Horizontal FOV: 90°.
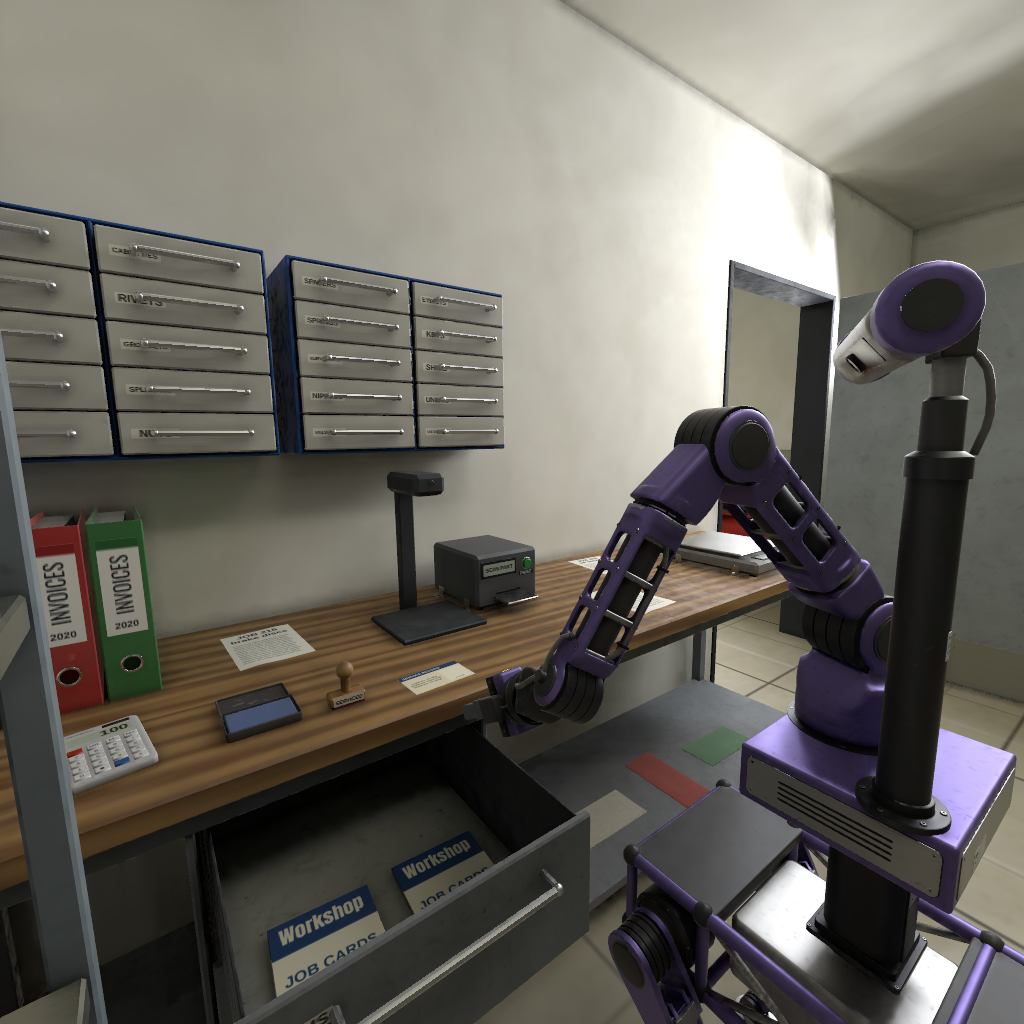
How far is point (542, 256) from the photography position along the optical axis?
1.71m

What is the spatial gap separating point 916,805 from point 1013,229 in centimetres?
425.6

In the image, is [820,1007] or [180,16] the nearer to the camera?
[820,1007]

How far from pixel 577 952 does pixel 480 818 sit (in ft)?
2.17

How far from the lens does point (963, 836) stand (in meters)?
0.55

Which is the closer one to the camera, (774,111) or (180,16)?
(180,16)

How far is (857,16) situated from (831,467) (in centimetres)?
204.1

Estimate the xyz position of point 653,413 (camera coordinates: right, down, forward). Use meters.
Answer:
(0.594, -0.413, 2.131)

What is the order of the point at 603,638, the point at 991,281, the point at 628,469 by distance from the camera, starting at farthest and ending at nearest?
1. the point at 991,281
2. the point at 628,469
3. the point at 603,638

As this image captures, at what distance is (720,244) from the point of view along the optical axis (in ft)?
7.46

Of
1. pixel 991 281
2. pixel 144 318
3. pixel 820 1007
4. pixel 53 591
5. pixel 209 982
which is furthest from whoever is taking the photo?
pixel 991 281

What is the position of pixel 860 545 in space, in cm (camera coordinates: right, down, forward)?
(200.7, 19.3, 292.5)

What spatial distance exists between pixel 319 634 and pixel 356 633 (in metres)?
0.09

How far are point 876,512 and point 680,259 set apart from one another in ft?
6.08

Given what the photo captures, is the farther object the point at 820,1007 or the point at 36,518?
the point at 36,518

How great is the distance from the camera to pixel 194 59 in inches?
43.47

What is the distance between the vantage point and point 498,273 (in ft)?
5.29

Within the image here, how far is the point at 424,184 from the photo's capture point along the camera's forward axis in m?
1.44

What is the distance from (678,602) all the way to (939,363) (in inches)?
37.61

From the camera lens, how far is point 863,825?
600mm

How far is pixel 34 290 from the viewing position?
0.84 meters

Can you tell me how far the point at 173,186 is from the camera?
1107 millimetres

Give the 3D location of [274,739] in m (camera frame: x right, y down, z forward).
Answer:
(-0.363, 0.348, 0.777)
